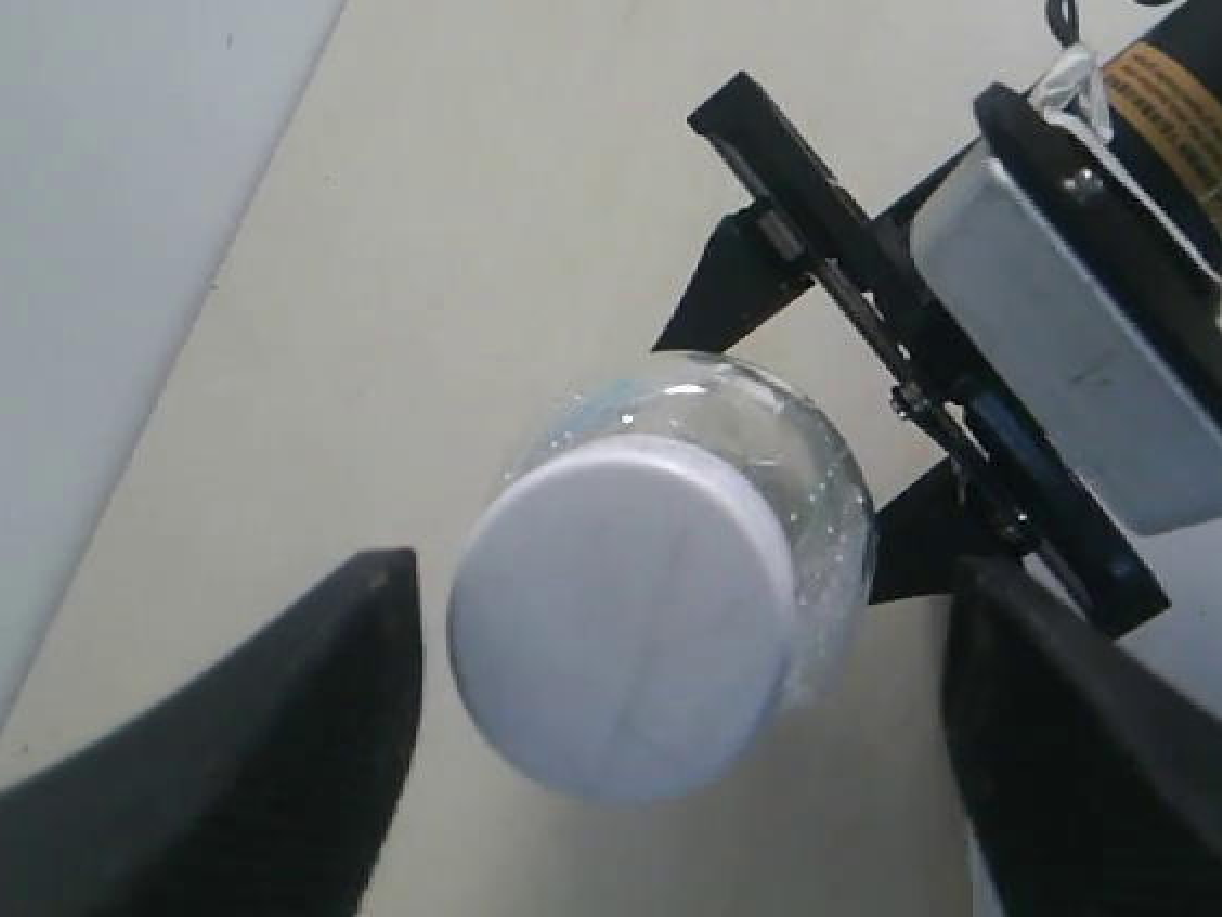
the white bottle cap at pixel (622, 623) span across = 0.037 metres
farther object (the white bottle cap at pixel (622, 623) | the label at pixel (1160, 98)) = the label
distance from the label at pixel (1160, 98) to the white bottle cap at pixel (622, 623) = 0.177 metres
